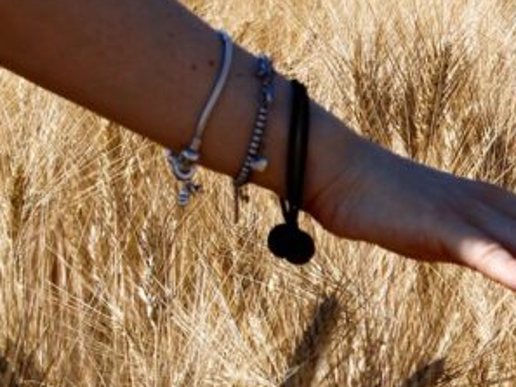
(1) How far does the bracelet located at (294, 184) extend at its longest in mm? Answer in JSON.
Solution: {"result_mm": 82}
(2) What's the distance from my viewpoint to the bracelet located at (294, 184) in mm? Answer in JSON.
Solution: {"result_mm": 1092}
